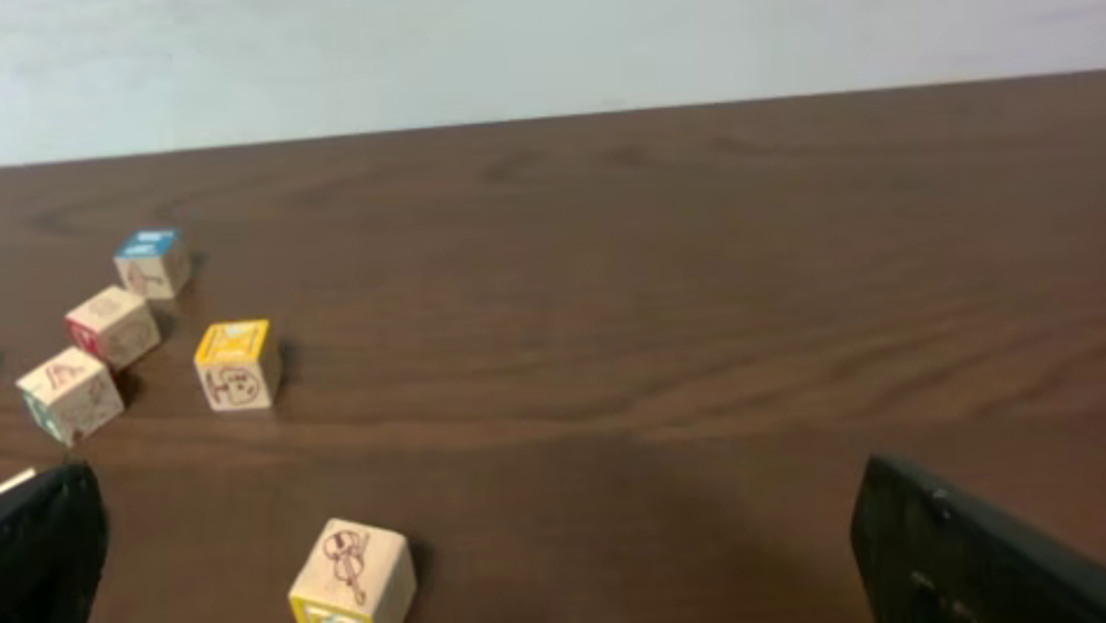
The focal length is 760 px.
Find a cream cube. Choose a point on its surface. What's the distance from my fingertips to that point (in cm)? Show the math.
Where the fingertips would meet: at (462, 524), depth ~ 9.5 cm
Cream cube: at (241, 351), depth ~ 34.8 cm
Forward = object depth - fingertip depth = 34.8 - 9.5 = 25.3 cm
Right of the fingertips ~ -10.2 cm
Down from the fingertips ~ 1.3 cm
Straight-line distance = sqrt(forward**2 + right**2 + down**2) = sqrt(25.3**2 + (-10.2)**2 + 1.3**2) = 27.3 cm
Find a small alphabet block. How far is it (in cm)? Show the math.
Location: (355, 584)
Opposite edges: (301, 571), (408, 607)
Size in the image = sqrt((408 - 301)**2 + (607 - 571)**2) = 113 px
Actual size ~ 3.8 cm
Depth = focal length * actual size / size in the image = 760 * 3.8 / 113 = 25.6 cm
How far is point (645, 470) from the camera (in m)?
0.306
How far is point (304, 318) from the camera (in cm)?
41.4
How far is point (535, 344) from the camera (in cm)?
37.7
